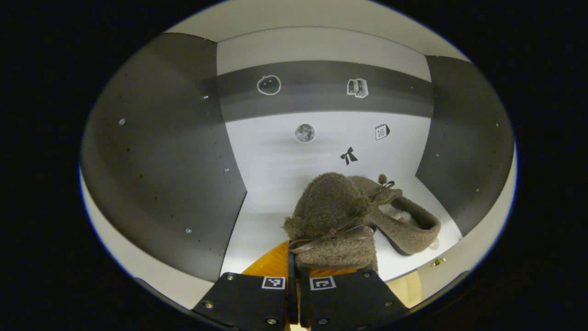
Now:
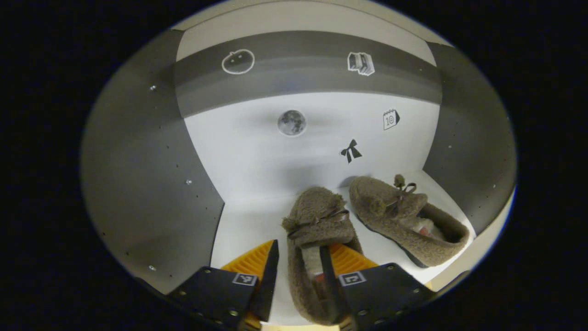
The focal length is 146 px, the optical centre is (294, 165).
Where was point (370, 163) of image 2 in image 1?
[364, 166]
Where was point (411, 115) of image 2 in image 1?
[401, 128]
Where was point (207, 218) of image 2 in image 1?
[233, 201]
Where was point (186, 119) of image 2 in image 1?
[227, 124]
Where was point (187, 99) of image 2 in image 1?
[229, 108]
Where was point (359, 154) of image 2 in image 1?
[355, 159]
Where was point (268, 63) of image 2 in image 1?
[290, 88]
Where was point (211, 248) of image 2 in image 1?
[231, 225]
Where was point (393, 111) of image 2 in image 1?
[384, 125]
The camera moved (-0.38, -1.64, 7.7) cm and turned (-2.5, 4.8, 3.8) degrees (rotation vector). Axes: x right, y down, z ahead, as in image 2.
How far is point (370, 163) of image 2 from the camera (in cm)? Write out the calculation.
In image 1: (364, 166)
Lens distortion: too large to triangulate
Depth by eye ≈ 24.0 cm
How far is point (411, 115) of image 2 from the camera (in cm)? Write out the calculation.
In image 1: (401, 128)
Lens distortion: too large to triangulate
Depth by eye ≈ 18.1 cm
